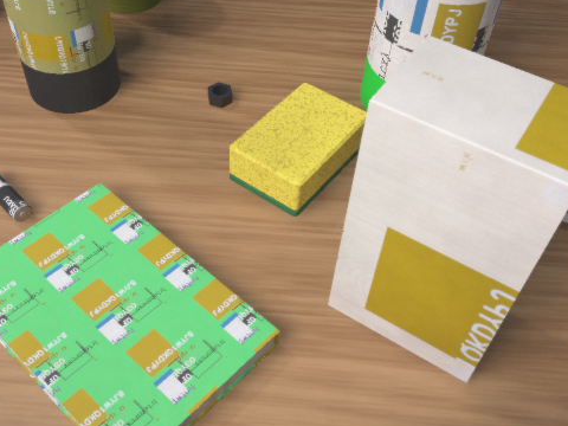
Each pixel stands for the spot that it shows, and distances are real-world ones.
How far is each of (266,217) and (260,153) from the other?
0.150 feet

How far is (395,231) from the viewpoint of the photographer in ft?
1.140

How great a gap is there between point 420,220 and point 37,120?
1.108 ft

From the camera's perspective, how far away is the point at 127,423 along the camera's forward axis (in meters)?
0.352

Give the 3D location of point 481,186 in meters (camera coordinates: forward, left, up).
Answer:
(0.298, -0.087, 0.012)

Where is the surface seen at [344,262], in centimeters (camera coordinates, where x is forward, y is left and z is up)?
(38.9, -3.5, -2.9)

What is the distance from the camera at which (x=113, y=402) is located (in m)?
0.359

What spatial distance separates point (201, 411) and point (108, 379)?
55mm

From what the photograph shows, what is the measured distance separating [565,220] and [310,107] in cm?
20.0

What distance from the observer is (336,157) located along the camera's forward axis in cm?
48.4

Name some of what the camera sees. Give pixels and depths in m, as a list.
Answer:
- box (458, 198): 0.309 m
- sponge (297, 148): 0.472 m

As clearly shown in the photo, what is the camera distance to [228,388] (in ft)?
1.265

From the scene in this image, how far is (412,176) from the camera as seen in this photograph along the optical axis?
0.317m

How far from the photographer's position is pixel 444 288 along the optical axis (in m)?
0.355

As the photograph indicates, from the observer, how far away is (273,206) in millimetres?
481
